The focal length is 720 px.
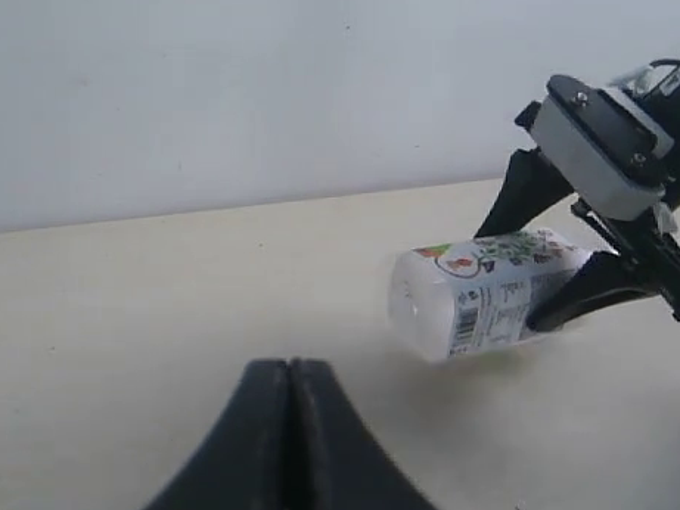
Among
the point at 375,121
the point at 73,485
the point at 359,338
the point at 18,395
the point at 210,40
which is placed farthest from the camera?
the point at 375,121

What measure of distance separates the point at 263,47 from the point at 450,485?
39.7 centimetres

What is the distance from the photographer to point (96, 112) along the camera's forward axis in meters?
0.599

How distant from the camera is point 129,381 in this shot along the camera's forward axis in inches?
17.45

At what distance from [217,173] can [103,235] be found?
0.403 feet

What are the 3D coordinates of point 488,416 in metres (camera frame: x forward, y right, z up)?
(0.449, 0.088, -0.096)

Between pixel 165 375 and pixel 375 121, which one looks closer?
pixel 165 375

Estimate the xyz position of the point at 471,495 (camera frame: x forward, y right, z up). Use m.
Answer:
(0.392, 0.067, -0.125)

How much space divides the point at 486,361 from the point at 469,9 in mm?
350

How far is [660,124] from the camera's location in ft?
1.182

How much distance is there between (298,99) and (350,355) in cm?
27.6

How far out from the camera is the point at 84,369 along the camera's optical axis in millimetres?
449

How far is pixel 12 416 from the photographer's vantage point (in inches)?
16.06

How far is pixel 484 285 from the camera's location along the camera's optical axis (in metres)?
0.391

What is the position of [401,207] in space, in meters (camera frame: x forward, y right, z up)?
(0.707, 0.060, 0.047)

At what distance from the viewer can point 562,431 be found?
1.459 ft

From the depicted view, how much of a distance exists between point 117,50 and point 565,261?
1.267 ft

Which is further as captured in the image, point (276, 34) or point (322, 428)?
point (276, 34)

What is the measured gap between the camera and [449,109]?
0.727 metres

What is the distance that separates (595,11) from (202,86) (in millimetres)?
395

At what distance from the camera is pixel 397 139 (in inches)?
28.50

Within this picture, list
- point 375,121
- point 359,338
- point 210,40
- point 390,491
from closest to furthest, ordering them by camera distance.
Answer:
point 390,491 < point 359,338 < point 210,40 < point 375,121

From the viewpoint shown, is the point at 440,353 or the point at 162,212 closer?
the point at 440,353
